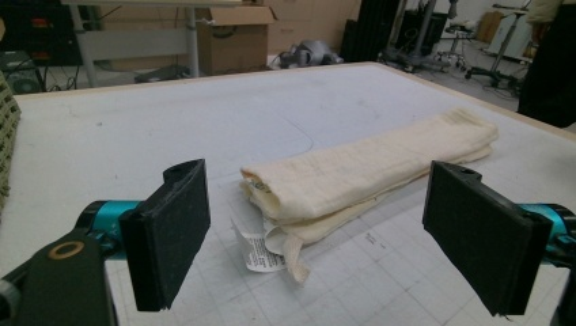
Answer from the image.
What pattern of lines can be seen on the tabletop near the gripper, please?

A faint grid

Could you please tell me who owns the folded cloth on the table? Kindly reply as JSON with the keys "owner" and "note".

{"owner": null, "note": "The photo can't show who owns the cloth."}

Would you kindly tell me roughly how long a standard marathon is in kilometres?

About 42 kilometres

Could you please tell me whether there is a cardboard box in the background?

Yes, there is.

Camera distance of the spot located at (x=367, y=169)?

236 mm

